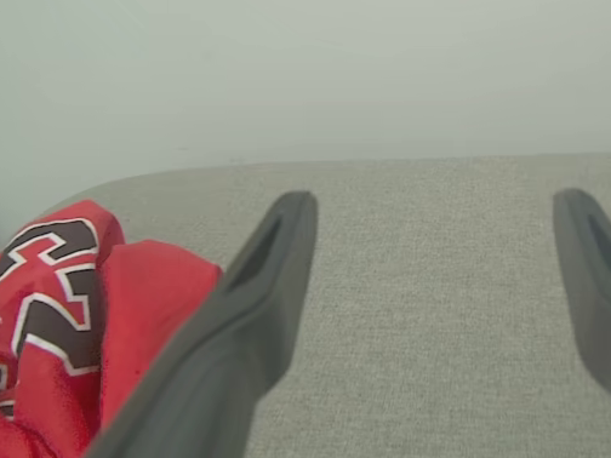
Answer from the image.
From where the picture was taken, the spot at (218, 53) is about 678 millimetres away.
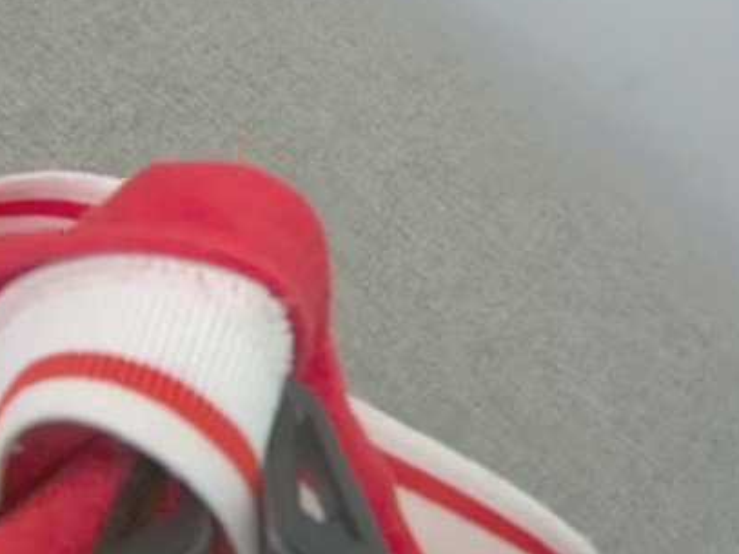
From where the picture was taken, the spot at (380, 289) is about 275 millimetres away.
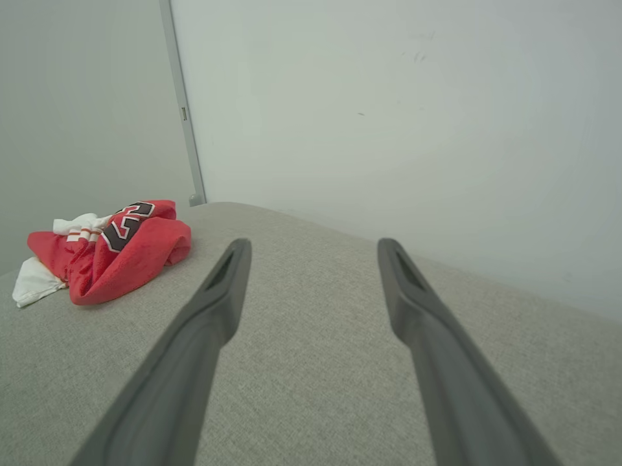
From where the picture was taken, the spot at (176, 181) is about 992 millimetres away.
